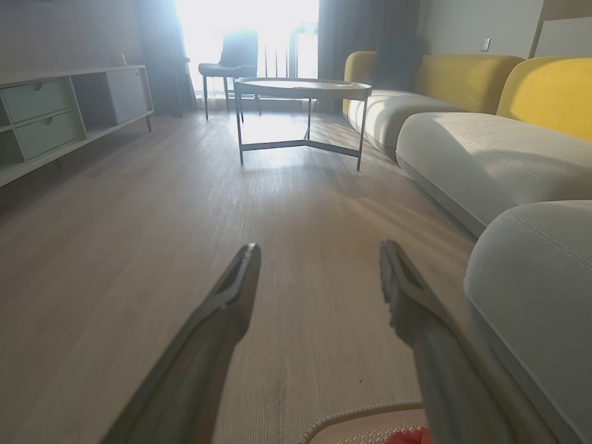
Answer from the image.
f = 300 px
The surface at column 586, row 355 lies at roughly 397 millimeters from the camera.
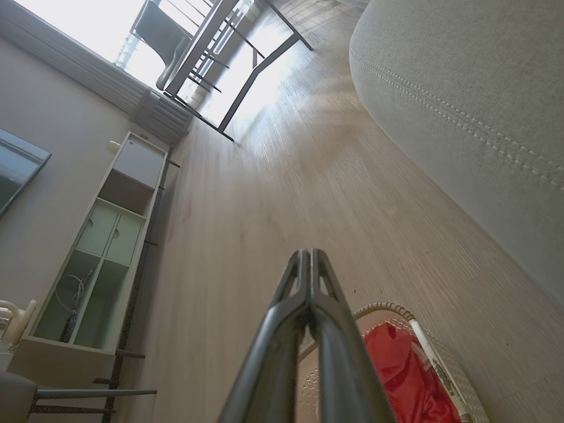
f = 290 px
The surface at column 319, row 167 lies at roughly 981 millimeters from the camera.
